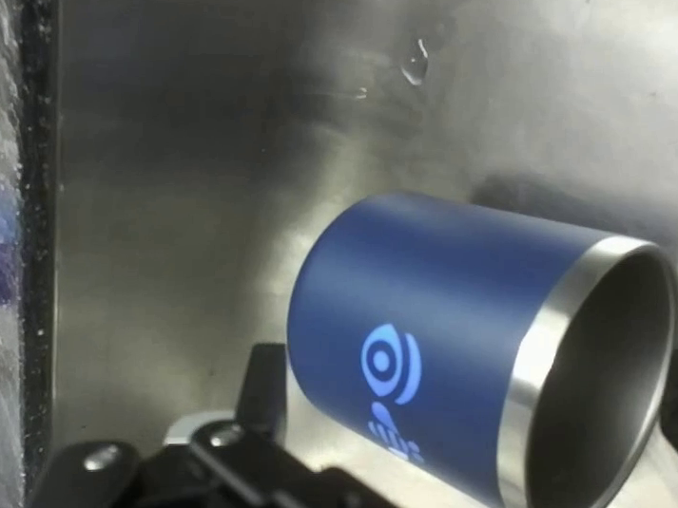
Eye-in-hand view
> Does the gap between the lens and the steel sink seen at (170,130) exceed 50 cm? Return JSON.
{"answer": false}
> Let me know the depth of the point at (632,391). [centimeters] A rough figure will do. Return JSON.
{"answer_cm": 23}
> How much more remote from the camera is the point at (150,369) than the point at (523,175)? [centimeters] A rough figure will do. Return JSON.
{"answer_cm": 9}
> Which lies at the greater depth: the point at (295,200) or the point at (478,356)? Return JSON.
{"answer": "point at (295,200)"}
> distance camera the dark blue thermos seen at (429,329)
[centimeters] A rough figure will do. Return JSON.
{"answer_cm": 22}
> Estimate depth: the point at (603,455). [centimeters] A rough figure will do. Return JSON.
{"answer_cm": 22}
